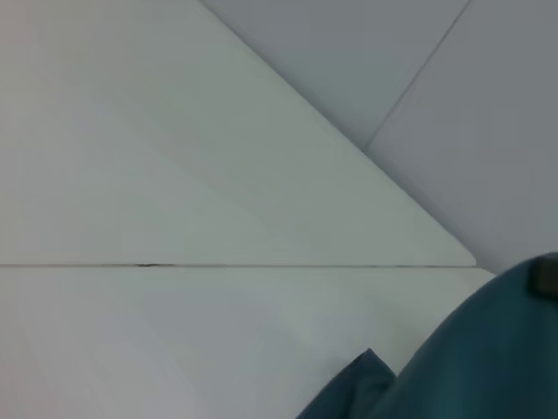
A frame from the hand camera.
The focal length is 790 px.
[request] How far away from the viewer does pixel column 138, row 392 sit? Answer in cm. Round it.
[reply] ~35 cm.
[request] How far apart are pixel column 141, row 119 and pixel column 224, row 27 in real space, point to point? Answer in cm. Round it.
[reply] ~45 cm.
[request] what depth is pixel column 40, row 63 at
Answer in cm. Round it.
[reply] ~60 cm.
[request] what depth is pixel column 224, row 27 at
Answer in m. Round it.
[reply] ~1.04 m.
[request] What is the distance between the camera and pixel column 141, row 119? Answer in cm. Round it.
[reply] ~62 cm.
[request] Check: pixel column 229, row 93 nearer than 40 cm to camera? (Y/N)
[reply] N.
